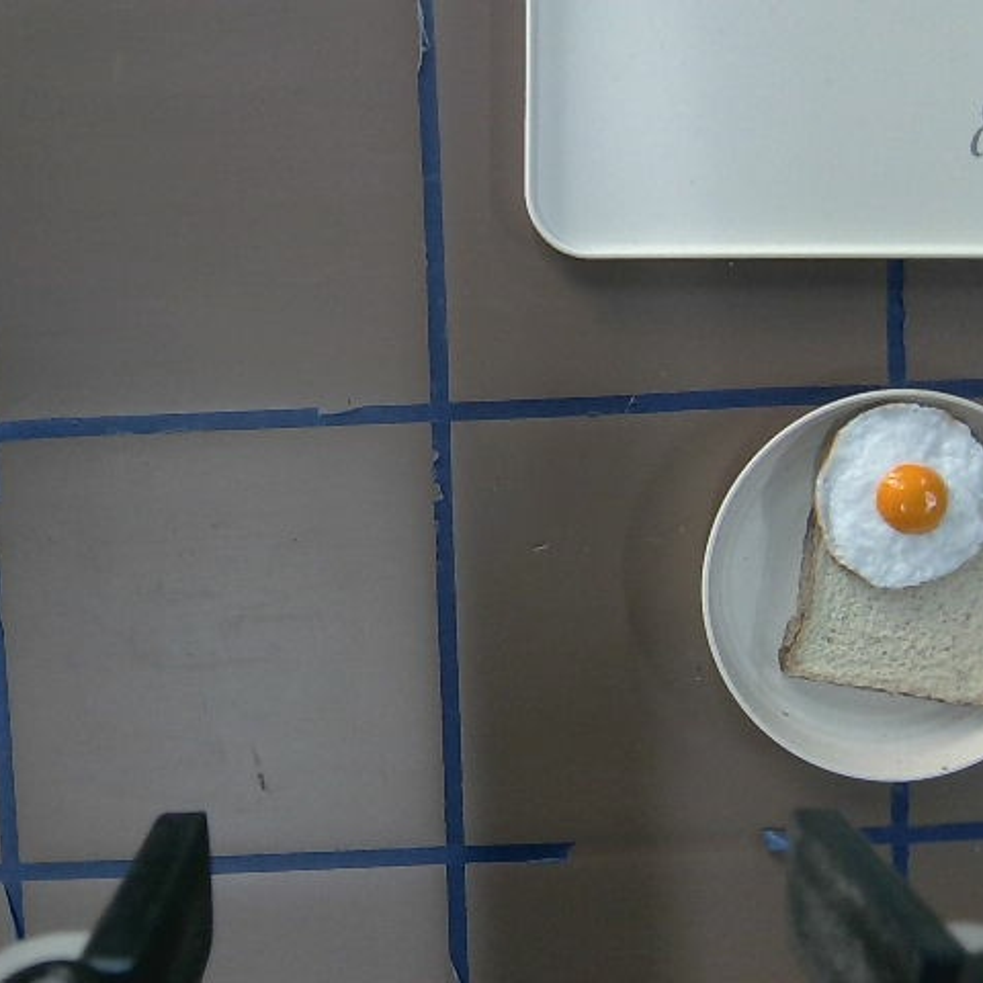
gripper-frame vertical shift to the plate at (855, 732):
103 mm down
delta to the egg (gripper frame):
230 mm right / 29 mm up / 310 mm forward
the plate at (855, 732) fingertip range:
407 mm
